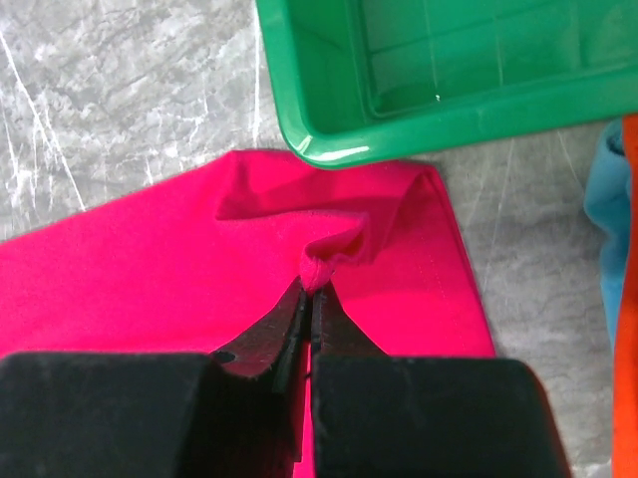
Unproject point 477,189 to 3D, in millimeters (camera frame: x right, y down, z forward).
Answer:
(67, -21, 175)

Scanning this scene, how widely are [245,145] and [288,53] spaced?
0.09 m

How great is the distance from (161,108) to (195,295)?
0.367 feet

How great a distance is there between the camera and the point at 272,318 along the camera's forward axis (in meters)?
0.10

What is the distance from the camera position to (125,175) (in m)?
0.24

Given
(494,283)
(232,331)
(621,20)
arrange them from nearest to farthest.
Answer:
(621,20)
(494,283)
(232,331)

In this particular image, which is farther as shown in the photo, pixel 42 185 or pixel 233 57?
pixel 42 185

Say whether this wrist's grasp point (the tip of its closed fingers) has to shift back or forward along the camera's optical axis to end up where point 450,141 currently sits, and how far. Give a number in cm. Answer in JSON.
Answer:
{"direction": "back", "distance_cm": 3.2}

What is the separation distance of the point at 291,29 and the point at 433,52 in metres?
0.07

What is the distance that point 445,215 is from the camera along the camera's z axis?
0.18 meters

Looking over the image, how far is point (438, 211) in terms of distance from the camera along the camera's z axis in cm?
18.1

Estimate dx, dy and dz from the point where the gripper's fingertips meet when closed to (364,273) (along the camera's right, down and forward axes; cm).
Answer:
(2.4, 0.0, 5.0)

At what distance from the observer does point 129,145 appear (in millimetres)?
237

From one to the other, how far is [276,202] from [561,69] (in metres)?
0.14

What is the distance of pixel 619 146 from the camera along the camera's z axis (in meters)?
0.14

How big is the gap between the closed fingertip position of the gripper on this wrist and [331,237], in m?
0.02

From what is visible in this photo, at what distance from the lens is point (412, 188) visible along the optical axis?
182mm

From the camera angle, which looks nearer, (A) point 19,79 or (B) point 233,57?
(B) point 233,57

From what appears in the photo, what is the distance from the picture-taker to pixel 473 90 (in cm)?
16.5

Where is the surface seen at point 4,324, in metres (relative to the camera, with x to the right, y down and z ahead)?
(-0.262, 0.071, 0.315)

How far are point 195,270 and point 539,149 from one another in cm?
19.2

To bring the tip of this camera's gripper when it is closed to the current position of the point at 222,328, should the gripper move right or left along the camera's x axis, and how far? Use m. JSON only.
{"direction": "left", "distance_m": 0.058}

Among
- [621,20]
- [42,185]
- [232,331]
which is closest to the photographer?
[621,20]

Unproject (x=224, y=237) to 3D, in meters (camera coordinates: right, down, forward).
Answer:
(-0.058, 0.000, 0.222)

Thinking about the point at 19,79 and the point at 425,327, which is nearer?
the point at 425,327

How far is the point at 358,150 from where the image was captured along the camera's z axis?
0.416 ft

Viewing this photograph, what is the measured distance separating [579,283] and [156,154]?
0.23 metres
